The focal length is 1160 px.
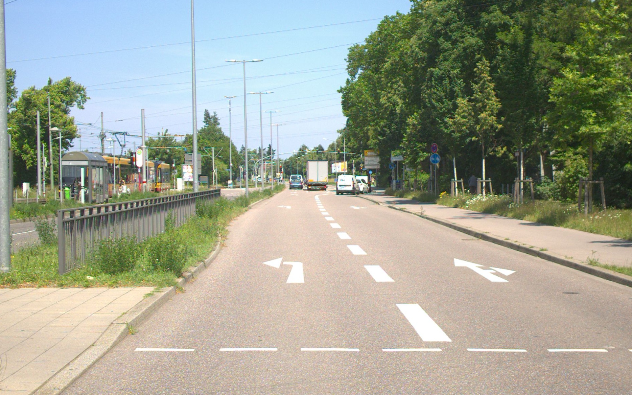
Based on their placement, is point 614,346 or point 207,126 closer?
point 614,346

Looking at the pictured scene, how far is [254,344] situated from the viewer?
10295 mm

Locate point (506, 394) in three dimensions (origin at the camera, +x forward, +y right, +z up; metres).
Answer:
(8.05, 1.32, -1.36)

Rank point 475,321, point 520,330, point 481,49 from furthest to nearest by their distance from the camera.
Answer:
point 481,49 → point 475,321 → point 520,330

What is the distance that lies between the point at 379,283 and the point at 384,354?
654 cm

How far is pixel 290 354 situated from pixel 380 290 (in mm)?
5670

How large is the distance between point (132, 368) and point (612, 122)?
78.8 ft

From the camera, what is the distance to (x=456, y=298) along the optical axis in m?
14.4

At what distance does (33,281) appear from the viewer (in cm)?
1486

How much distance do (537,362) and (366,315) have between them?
337 cm

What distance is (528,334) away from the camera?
11072 millimetres

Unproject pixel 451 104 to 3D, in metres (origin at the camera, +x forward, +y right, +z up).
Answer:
(58.63, 6.89, 4.66)

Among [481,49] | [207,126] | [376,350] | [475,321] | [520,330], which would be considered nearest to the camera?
[376,350]

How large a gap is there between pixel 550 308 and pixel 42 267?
7.31 metres

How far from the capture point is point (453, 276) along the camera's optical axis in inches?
694

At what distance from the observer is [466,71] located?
2305 inches

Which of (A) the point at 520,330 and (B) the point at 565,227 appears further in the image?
(B) the point at 565,227

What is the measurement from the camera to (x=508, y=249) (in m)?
24.7

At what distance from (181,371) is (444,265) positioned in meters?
11.1

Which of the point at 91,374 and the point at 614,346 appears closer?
the point at 91,374

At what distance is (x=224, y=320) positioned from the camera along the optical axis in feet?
39.8

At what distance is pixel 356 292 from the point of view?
15.0 m

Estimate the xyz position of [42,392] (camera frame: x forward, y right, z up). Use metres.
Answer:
(7.86, -1.86, -1.32)
